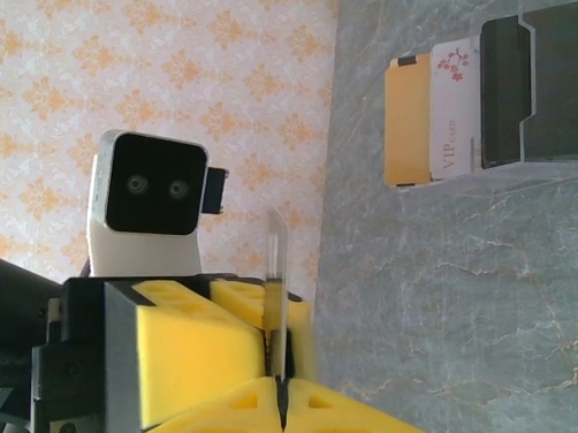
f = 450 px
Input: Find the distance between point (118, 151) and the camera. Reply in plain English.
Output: Looking through the camera, point (118, 151) is about 18.1 centimeters away.
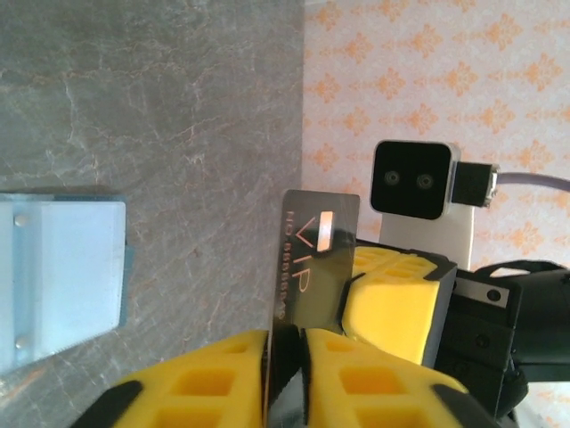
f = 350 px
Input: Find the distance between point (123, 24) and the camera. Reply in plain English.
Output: Looking through the camera, point (123, 24) is about 26.8 centimeters away.
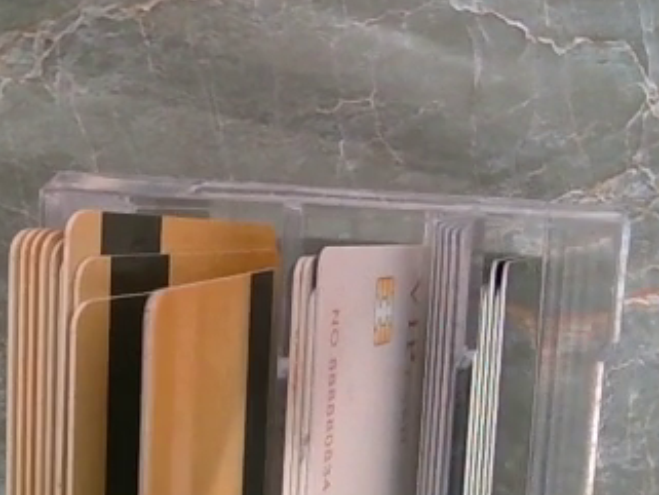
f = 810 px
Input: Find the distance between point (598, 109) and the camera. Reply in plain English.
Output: Looking through the camera, point (598, 109) is about 19.9 centimeters away.
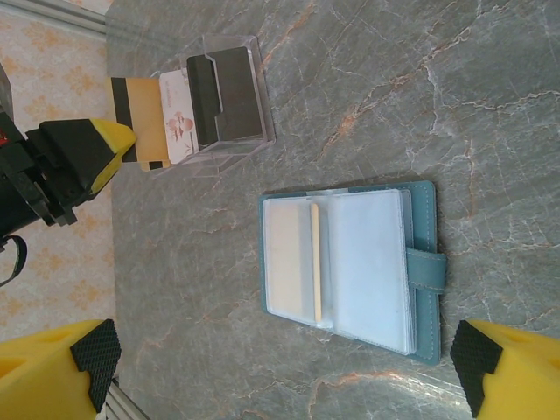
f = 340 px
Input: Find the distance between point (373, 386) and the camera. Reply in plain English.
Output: Looking through the camera, point (373, 386) is about 22.7 centimeters away.
